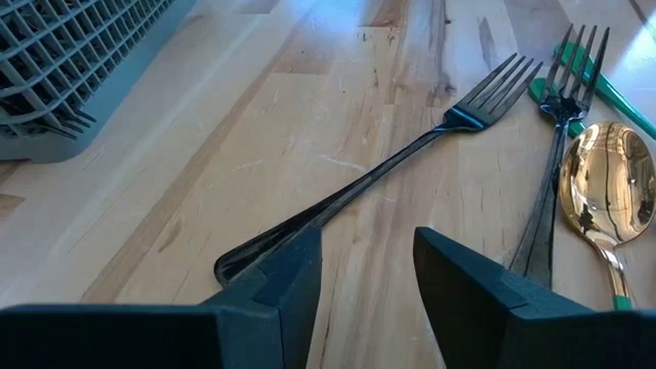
Q1. Give an estimate of the distance between the dark fork at 404,154 and the spot at pixel 211,203. (in m) Leave out the unit.
A1. 0.10

Q2. What is the distance between the camera and the dark fork at 404,154? (in m) Leave out the unit.
A2. 0.17

Q3. Camera distance of the spot at pixel 147,240? (in m) Leave out the unit.
A3. 0.15

Q4. Which is farther out, the spot at pixel 211,203 or the spot at pixel 194,85?
A4. spot at pixel 194,85

